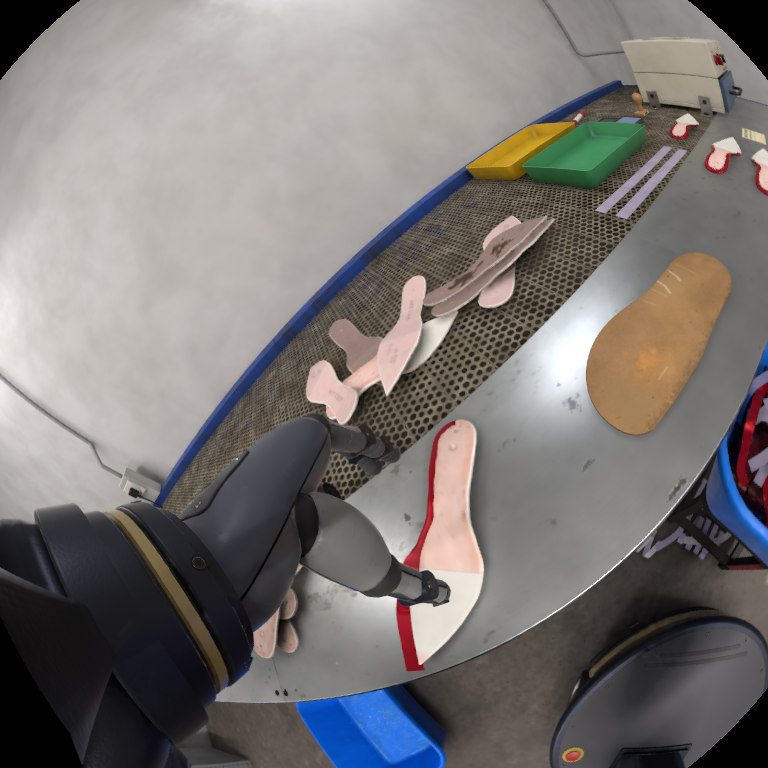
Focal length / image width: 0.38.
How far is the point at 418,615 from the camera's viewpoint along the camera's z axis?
0.21 metres

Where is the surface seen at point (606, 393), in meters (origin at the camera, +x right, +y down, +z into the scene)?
(0.207, 0.009, 0.220)

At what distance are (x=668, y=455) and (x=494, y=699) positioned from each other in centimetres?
94.6

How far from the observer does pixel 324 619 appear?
0.885ft

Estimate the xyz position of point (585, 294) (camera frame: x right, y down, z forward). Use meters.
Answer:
(0.241, -0.107, 0.285)

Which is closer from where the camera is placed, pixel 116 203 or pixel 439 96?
pixel 116 203

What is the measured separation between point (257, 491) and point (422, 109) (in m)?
0.97

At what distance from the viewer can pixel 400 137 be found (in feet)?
2.03

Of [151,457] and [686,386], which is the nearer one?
[686,386]

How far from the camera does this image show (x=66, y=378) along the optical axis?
23.22 inches

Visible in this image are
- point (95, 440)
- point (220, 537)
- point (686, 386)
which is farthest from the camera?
point (95, 440)

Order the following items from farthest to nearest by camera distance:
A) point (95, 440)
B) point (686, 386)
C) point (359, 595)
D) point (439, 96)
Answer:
point (95, 440) > point (439, 96) > point (359, 595) > point (686, 386)

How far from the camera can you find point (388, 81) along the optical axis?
1.651 feet

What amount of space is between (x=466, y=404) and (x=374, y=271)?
536 millimetres

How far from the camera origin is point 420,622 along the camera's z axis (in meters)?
0.21

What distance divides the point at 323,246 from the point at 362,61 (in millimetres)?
579

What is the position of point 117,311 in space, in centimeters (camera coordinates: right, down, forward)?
(-77.6, -21.1, 59.3)

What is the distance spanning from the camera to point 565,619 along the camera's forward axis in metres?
0.53

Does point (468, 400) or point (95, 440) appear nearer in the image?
point (468, 400)

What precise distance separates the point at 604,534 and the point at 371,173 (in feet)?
2.88

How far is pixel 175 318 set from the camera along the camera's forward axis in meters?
0.69

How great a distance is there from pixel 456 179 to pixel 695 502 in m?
0.96

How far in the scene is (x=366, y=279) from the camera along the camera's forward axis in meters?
0.68
